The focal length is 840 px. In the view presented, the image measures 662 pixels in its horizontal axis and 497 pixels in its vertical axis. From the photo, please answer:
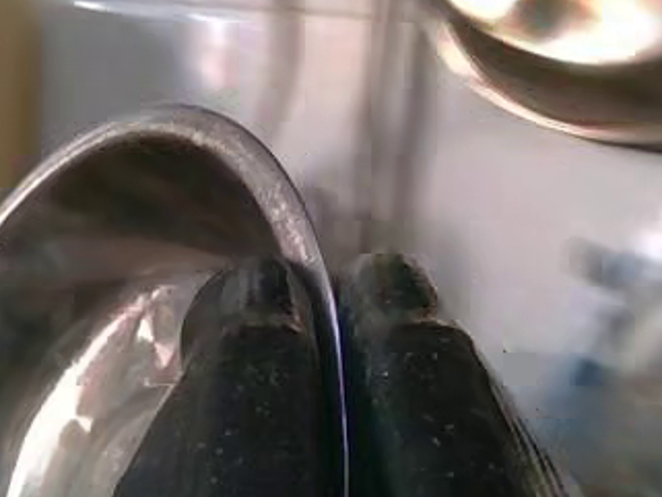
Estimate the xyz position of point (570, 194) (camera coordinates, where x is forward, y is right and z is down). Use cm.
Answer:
(51.8, 14.3, -3.2)

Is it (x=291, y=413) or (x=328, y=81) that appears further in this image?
(x=328, y=81)

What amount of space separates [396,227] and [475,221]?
5.1cm

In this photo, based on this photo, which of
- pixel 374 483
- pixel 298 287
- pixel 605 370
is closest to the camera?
pixel 374 483

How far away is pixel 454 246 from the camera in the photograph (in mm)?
546

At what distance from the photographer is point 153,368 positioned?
0.557 feet

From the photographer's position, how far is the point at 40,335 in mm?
181

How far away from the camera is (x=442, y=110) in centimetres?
53.9

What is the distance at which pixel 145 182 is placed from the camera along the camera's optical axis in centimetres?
15.0

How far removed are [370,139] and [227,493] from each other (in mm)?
480

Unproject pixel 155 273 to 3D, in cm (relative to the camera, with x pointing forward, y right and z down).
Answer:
(17.0, -3.6, 0.5)

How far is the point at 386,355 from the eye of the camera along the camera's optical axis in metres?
0.07

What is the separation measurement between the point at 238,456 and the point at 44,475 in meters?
0.13

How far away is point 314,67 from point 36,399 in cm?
42.0

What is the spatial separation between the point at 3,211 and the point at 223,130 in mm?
68

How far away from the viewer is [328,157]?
22.40 inches

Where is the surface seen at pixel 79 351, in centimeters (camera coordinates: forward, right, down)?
(18.1, -5.6, 2.3)

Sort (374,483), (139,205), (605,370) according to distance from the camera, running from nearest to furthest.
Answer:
(374,483) < (139,205) < (605,370)

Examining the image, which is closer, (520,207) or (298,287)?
(298,287)

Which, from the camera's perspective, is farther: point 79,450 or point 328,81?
point 328,81

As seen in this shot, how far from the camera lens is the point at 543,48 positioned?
448mm

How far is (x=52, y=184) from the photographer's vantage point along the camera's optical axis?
158 mm

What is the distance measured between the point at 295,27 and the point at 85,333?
0.43 m
